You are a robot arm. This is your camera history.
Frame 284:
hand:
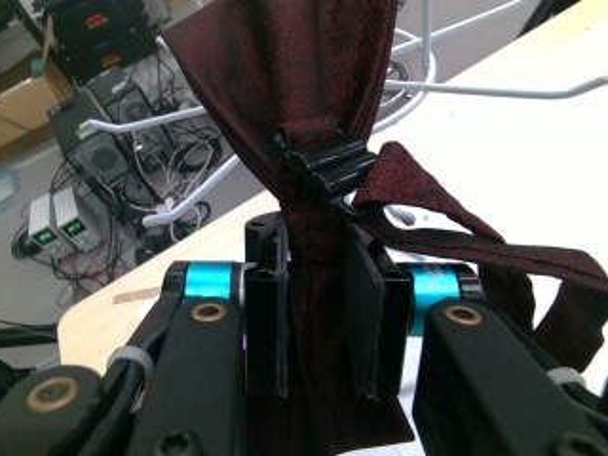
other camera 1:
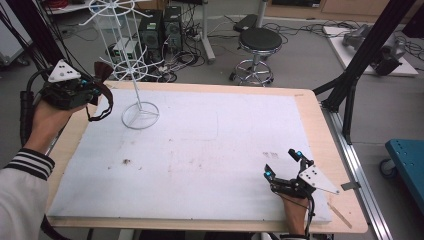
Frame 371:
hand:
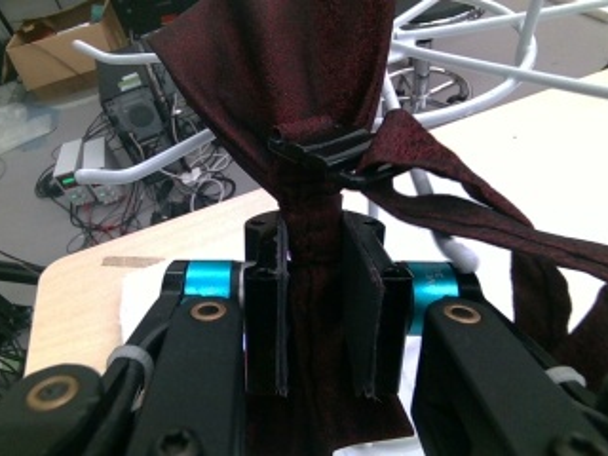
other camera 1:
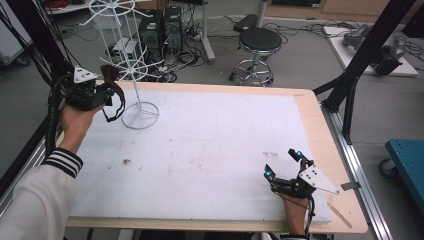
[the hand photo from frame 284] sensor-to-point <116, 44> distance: 92 in
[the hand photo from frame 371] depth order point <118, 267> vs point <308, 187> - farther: Point <118, 267>
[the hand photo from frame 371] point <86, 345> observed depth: 13 in
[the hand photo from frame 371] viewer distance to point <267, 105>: 4 in
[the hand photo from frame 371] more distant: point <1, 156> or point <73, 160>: Point <1, 156>
